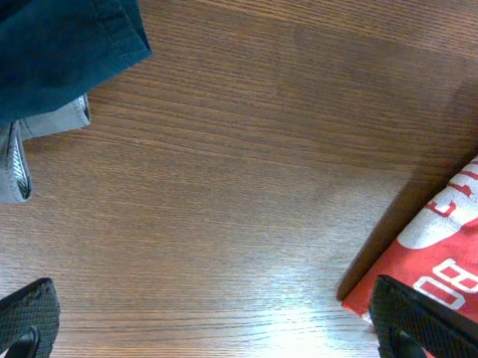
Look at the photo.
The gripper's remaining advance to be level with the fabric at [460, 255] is 14.3 centimetres.
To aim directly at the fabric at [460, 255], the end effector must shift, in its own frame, down.
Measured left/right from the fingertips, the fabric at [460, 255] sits 20.5 centimetres to the right.
